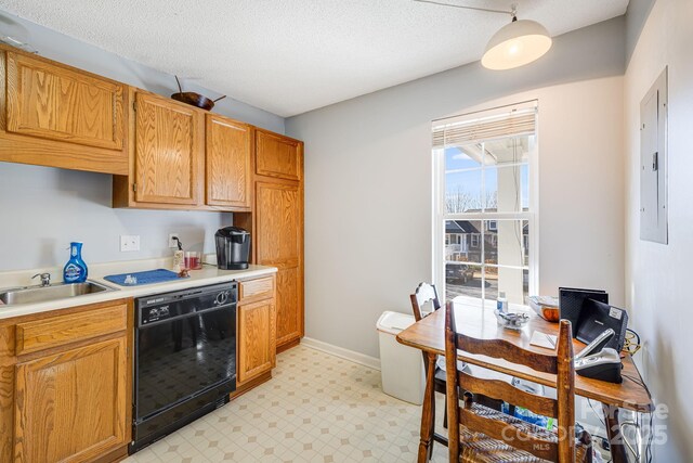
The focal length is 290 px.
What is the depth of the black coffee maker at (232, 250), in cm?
241.0
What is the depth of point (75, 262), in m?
1.828
